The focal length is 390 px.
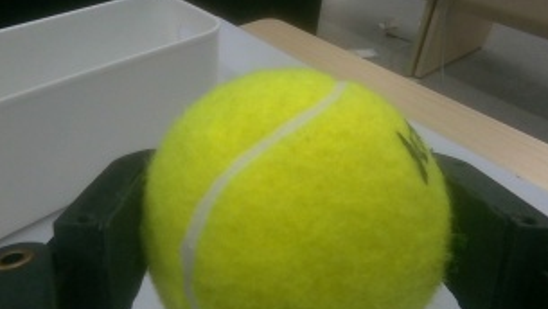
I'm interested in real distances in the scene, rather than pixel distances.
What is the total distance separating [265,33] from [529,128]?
1445 millimetres

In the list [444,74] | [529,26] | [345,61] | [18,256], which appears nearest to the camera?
[18,256]

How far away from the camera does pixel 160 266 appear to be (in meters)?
0.076

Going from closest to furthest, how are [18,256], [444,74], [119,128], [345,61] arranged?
[18,256], [119,128], [345,61], [444,74]

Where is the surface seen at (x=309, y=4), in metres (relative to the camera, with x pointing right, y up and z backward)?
(0.125, 0.532, -1.382)

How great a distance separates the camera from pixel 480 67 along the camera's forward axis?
6.319 feet

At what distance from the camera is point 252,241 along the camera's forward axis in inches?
2.65

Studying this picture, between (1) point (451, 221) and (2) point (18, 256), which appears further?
(1) point (451, 221)

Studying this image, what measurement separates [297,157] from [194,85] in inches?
8.93

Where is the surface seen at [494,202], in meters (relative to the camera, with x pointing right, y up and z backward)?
(0.042, -0.009, -0.078)

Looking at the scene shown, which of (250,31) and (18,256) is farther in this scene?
(250,31)

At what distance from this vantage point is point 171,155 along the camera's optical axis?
0.076 m

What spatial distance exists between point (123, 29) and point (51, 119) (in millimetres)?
129

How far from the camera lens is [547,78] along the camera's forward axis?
1880 mm

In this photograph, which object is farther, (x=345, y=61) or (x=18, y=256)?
(x=345, y=61)

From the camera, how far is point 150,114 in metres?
0.266

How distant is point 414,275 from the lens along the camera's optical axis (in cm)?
7.6

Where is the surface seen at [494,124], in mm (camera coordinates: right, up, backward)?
(224, 30, -408)

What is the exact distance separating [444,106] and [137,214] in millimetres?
413

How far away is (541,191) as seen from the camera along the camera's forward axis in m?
0.305

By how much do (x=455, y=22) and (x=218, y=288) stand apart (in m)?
1.923

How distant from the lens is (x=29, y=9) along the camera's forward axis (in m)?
0.896

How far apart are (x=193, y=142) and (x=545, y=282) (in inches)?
2.66
